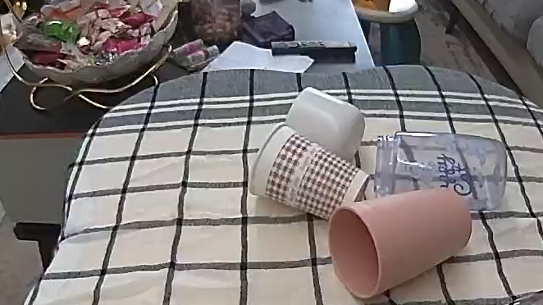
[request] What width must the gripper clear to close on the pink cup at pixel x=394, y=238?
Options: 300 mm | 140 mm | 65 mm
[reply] 65 mm
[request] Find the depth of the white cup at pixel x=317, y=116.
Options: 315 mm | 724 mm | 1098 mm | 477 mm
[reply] 477 mm
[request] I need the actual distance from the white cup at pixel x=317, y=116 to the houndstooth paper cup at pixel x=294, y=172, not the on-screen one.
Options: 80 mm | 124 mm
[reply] 80 mm
